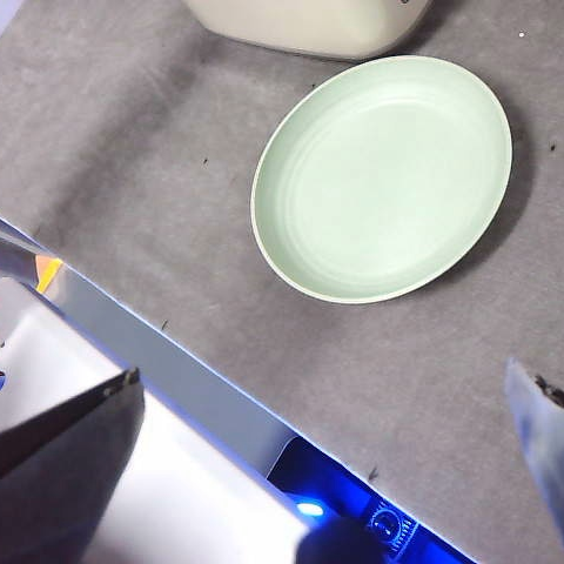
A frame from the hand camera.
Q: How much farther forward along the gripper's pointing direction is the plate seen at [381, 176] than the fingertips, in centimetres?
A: 28.7
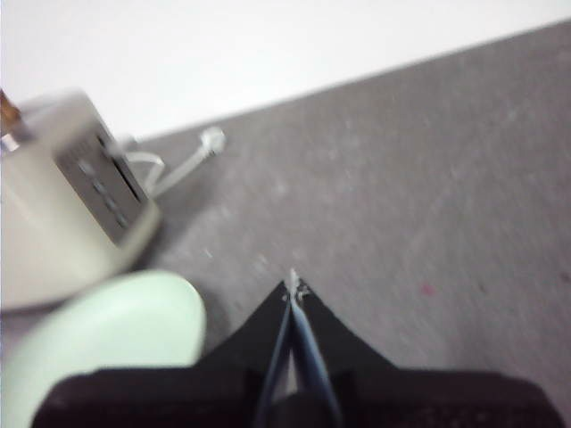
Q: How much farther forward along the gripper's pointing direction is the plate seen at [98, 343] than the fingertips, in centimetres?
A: 18.6
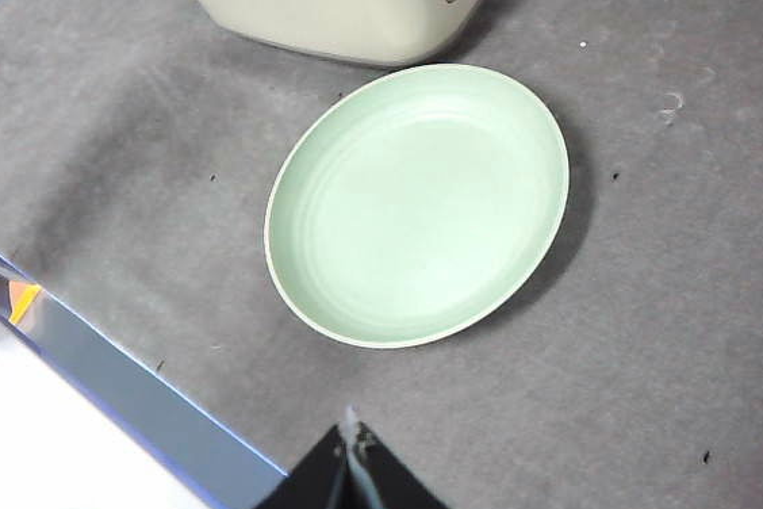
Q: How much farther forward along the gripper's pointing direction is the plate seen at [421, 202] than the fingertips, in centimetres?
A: 28.4
